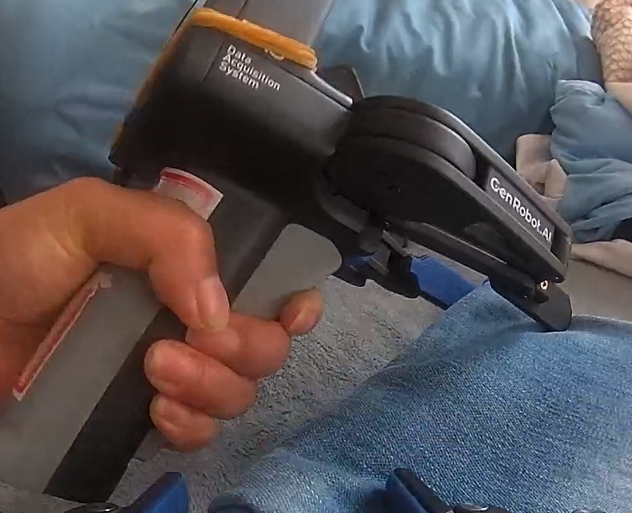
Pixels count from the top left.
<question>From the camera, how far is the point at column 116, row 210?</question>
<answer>12.9 cm</answer>
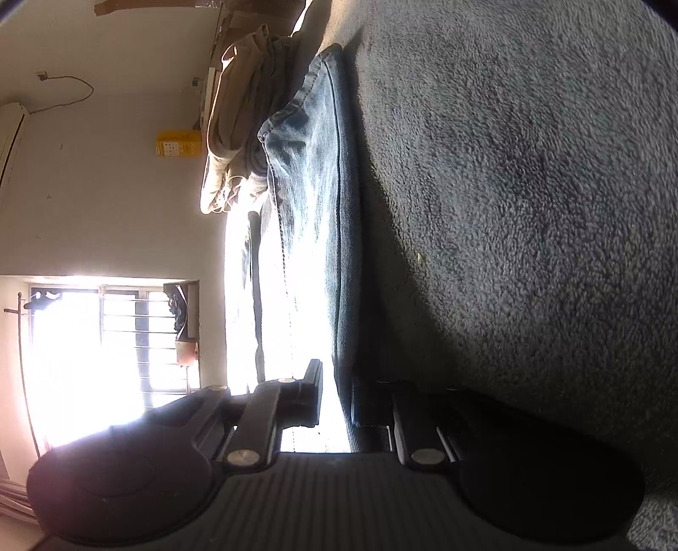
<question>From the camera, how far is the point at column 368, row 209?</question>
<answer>14.7 cm</answer>
